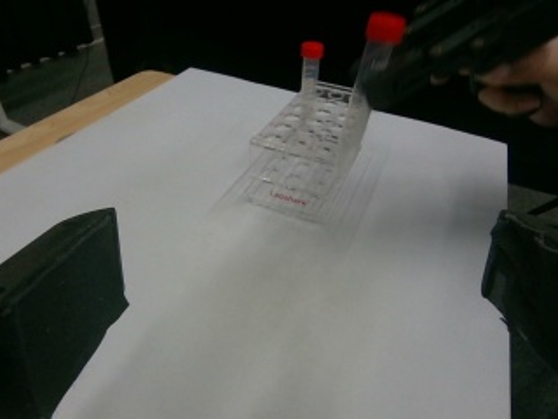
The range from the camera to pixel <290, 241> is 34.8 cm.
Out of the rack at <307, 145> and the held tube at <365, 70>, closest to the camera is the held tube.
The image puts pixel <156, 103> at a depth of 53.8 cm.
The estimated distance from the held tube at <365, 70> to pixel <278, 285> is 17.3 cm.
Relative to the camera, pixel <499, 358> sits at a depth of 26.9 cm.
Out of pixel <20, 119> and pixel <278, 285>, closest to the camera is pixel <278, 285>.
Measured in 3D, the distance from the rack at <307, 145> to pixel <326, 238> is 8.7 cm.
